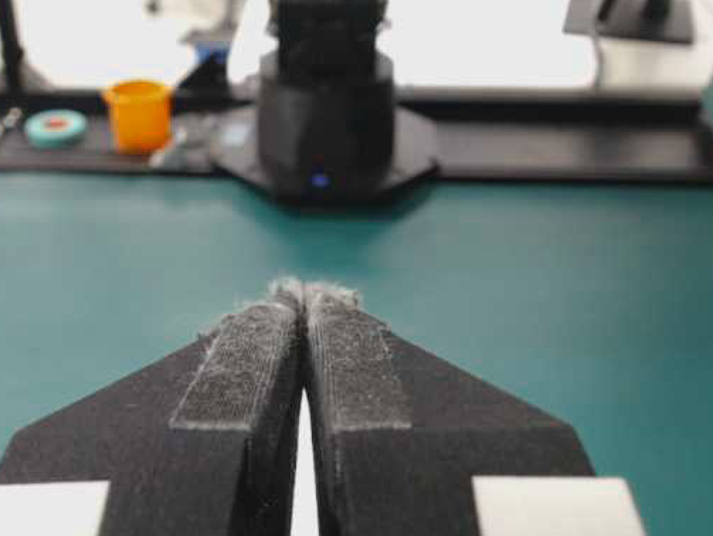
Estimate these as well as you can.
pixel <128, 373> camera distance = 4.5 in
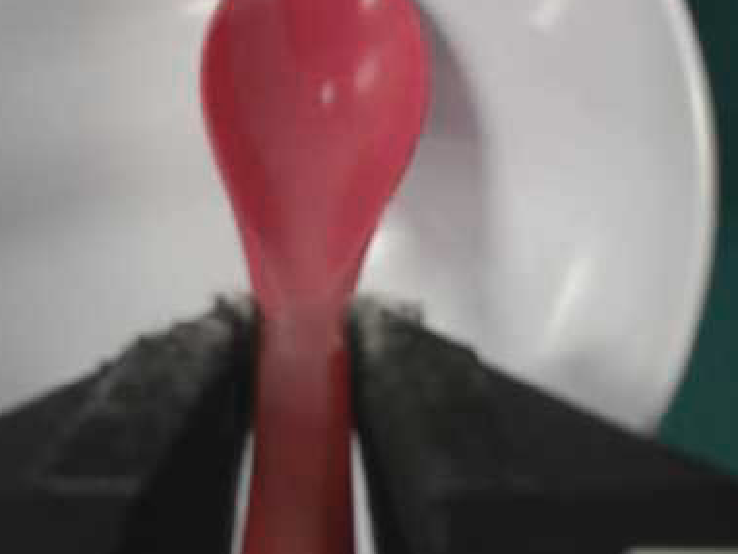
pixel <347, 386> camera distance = 5.6 in
